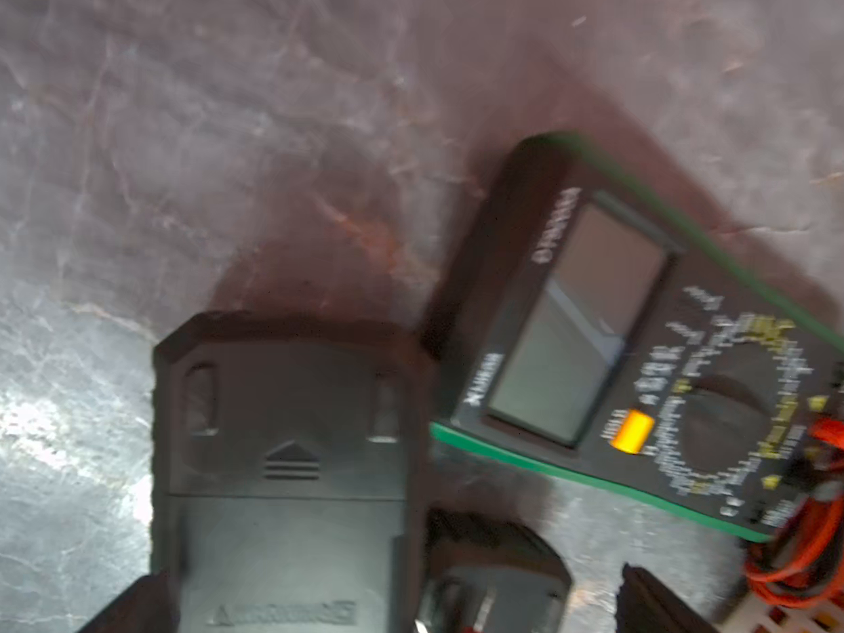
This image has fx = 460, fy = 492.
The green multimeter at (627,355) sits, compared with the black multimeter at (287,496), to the right in the photo.
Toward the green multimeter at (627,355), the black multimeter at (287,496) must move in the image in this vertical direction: up.
